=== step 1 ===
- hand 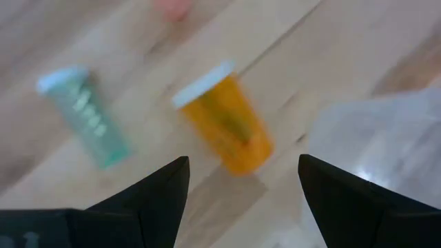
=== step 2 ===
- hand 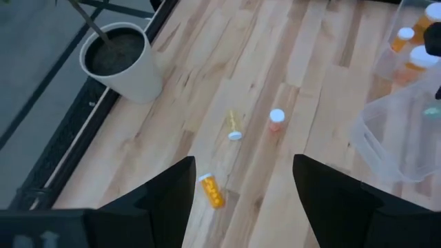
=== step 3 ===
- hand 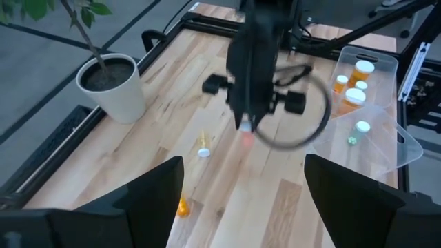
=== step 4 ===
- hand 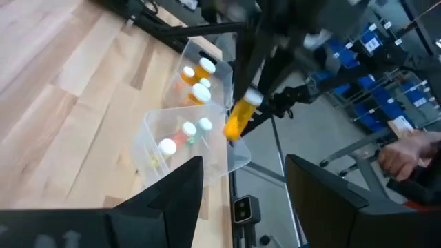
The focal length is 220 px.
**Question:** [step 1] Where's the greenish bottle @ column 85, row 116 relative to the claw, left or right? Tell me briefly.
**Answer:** Left, judging by the image.

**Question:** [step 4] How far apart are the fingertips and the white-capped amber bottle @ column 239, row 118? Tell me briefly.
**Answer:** Estimated at 6.3 in.

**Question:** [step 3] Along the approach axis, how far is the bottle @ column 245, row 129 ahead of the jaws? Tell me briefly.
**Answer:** Estimated 13.3 in.

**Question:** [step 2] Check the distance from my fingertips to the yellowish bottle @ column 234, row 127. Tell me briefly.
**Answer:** Close to 14.5 in.

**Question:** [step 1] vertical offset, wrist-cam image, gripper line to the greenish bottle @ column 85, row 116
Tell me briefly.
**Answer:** Should be 0.4 in up.

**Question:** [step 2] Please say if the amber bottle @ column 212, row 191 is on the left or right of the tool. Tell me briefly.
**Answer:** Pretty sure it's left.

